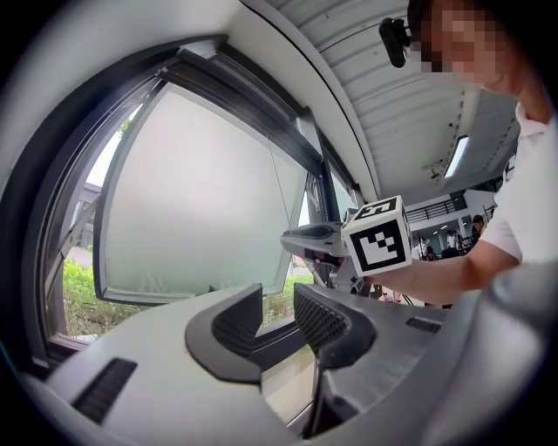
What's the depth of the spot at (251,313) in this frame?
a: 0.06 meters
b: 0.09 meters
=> b: 0.09 meters
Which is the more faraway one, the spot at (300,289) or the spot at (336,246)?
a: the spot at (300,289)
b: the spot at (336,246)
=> b: the spot at (336,246)
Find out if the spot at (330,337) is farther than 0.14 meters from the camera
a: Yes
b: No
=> b: No
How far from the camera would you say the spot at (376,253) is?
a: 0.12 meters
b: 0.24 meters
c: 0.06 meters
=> a: 0.12 meters
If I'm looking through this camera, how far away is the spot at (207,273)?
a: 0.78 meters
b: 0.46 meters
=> b: 0.46 meters
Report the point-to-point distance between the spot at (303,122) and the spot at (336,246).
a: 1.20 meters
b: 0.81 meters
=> a: 1.20 meters
